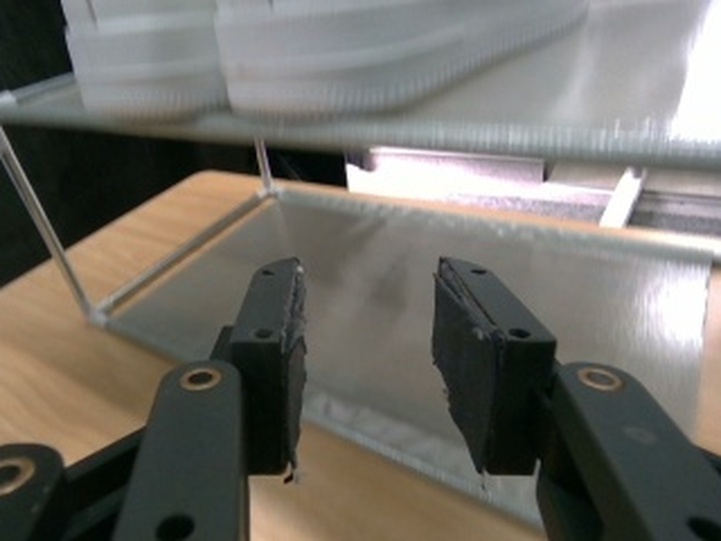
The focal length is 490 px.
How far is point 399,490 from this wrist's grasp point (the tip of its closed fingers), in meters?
0.194

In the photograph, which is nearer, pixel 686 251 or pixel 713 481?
pixel 713 481

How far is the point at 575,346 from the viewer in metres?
0.335

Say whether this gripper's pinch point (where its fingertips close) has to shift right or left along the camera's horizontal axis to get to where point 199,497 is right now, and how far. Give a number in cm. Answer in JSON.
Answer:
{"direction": "left", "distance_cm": 1.7}

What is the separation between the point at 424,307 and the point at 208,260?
0.233 m

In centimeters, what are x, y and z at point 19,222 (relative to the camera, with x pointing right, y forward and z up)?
(-81.7, 111.0, 11.6)

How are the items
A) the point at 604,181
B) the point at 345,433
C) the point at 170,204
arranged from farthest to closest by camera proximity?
the point at 604,181, the point at 170,204, the point at 345,433

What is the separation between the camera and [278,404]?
0.075 meters

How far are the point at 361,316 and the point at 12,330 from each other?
34.1cm

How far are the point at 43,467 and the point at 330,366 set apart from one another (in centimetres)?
30.0

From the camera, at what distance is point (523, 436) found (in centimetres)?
8.0

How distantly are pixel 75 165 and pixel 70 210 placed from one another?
11.5 cm

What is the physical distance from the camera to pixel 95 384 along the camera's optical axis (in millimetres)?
371

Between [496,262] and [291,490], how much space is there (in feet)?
0.817

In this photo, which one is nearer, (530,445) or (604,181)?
(530,445)

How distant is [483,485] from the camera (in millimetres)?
261

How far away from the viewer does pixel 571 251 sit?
0.419m

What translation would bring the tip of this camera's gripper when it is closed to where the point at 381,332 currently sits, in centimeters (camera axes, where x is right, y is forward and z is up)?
(1.4, 25.7, -3.8)

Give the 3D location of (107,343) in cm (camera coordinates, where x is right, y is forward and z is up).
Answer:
(-22.1, 41.1, -6.4)

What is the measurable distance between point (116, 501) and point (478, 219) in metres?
0.449

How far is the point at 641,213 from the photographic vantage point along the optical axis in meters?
1.609

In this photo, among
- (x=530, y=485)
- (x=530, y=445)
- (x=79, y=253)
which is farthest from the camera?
(x=79, y=253)

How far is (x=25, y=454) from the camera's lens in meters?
0.055

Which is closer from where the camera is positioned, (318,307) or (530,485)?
(530,485)

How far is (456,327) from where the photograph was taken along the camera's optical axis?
0.092m

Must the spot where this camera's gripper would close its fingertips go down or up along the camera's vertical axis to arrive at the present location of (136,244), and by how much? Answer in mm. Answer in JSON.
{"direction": "up", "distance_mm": 38}

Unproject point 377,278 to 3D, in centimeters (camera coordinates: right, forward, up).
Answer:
(1.4, 42.6, -0.7)
